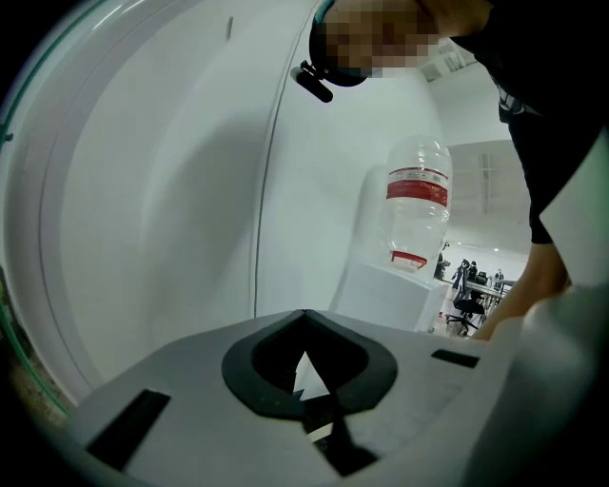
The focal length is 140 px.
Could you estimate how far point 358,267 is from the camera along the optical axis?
0.469m

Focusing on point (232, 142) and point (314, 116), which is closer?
point (232, 142)

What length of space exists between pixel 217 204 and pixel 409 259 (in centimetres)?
52.9

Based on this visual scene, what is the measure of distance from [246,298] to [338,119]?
0.574 meters

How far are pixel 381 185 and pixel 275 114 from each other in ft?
1.354

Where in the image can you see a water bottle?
(416,204)

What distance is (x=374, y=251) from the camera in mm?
465

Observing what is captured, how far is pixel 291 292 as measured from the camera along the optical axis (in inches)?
16.66

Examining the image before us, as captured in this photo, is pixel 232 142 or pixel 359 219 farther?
pixel 359 219

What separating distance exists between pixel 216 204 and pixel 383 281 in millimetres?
484

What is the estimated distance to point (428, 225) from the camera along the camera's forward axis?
36.9 cm

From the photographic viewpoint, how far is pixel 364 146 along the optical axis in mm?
401

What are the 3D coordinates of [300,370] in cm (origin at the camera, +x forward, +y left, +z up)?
(56.5, 1.9, -63.4)

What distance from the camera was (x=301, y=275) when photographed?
0.423 m

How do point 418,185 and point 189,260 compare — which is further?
point 418,185

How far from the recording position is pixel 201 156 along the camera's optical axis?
23.1cm

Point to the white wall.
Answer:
(144, 209)

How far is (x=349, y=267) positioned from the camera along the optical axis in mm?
495

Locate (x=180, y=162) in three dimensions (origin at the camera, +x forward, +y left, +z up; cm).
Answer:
(21.3, 25.0, 16.1)
